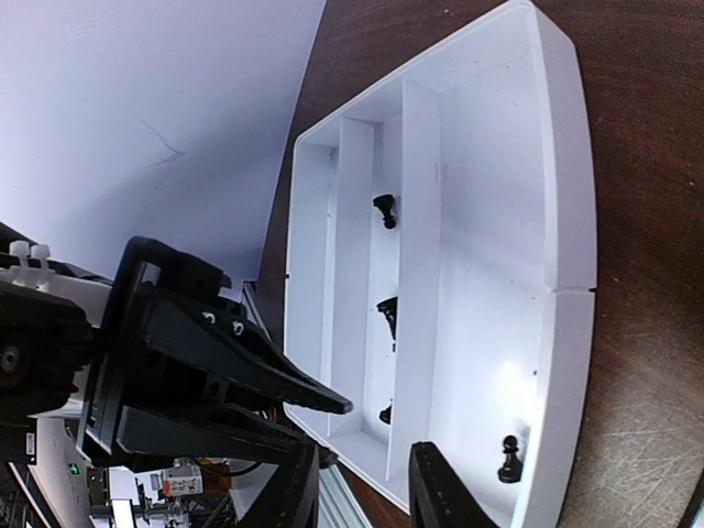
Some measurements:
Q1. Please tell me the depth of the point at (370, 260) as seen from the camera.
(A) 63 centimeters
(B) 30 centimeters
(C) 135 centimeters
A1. B

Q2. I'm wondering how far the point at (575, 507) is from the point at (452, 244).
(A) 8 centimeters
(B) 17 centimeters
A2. B

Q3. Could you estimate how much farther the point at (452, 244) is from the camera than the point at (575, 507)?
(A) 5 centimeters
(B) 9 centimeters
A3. B

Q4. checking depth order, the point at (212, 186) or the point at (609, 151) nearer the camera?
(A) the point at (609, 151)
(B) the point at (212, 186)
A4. A

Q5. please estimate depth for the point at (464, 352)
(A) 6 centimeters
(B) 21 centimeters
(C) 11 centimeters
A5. B

